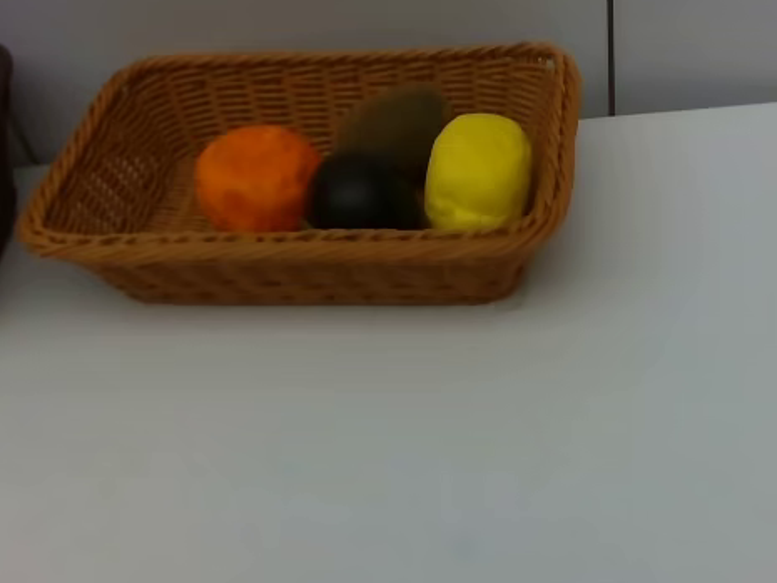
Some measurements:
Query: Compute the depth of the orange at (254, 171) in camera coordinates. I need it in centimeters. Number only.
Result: 54.9
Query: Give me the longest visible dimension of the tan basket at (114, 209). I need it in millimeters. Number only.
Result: 289
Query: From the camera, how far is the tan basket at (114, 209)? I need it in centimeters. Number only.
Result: 60.5
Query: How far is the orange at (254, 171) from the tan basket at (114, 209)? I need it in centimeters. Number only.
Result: 11.2
